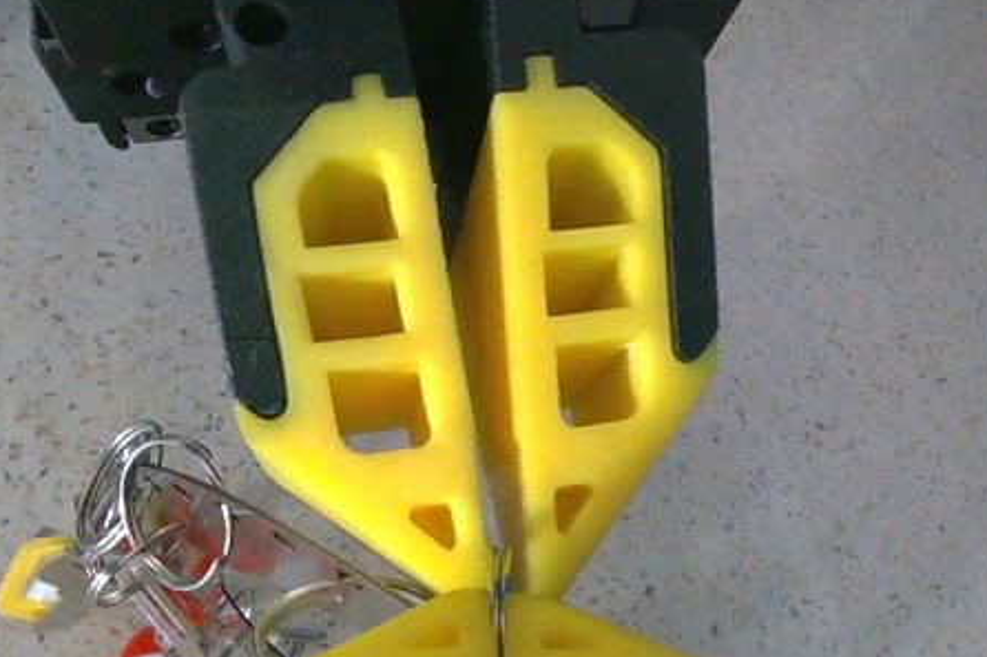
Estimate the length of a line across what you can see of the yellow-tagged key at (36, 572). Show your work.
Physical size ≈ 2.4 cm
Opposite edges: (30, 542), (48, 627)
Size in pixels = √((48 − 30)² + (627 − 542)²) = 87 px
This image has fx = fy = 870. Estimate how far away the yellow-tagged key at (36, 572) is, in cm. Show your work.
Depth = focal length × physical size / size in pixels = 870 × 2.4 / 87 = 24.0 cm
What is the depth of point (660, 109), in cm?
10.3
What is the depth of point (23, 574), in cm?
22.7
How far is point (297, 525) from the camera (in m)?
0.27
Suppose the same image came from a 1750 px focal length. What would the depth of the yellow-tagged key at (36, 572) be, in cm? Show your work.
Depth = focal length × physical size / size in pixels = 1750 × 2.4 / 87 = 48.3 cm
